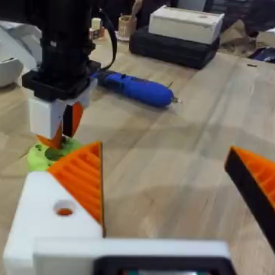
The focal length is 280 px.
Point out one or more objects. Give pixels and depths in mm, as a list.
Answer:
- blue screwdriver (136, 87): 592 mm

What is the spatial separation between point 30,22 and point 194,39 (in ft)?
2.017

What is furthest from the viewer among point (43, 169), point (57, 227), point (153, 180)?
point (153, 180)

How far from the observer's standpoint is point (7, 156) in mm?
416

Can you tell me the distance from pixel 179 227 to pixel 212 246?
258mm

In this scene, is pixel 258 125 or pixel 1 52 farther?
pixel 1 52

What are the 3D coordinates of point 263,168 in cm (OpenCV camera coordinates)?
(7.7, 1.9, 18.6)

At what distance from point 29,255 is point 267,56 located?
1.105 metres

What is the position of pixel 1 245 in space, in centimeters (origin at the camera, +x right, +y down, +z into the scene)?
(-15.4, 12.2, 29.7)

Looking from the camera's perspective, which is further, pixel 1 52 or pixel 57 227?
pixel 1 52

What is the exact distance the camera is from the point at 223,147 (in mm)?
509

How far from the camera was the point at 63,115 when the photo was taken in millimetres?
400

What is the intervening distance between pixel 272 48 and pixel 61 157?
95.6 cm

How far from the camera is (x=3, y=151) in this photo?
424mm

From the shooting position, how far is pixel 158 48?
0.819m

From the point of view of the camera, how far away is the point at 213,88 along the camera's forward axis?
27.98 inches

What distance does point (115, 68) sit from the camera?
75.7 centimetres

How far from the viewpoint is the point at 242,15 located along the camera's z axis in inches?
55.88
